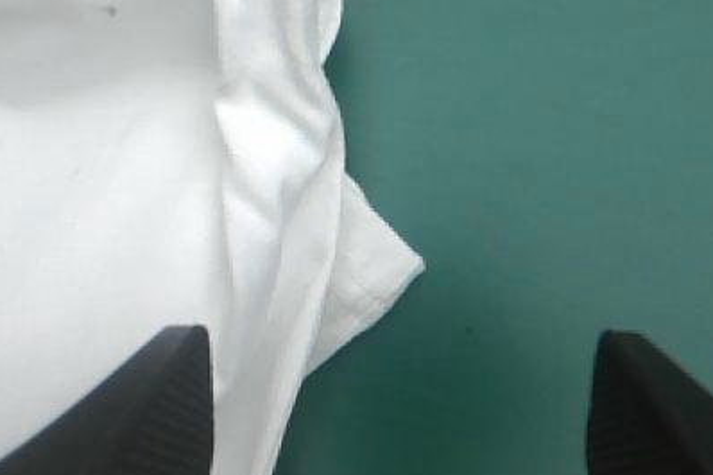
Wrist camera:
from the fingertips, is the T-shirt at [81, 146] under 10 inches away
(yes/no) Yes.
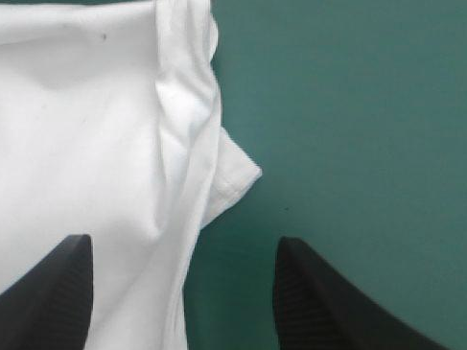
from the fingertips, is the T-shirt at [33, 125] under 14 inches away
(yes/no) Yes.
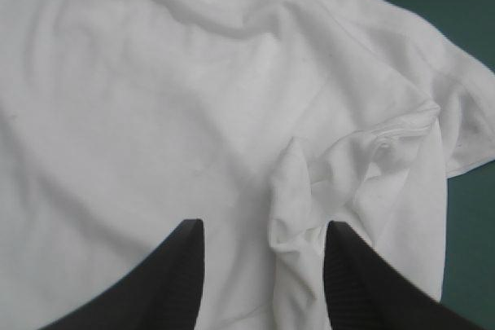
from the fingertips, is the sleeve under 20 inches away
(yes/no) Yes.
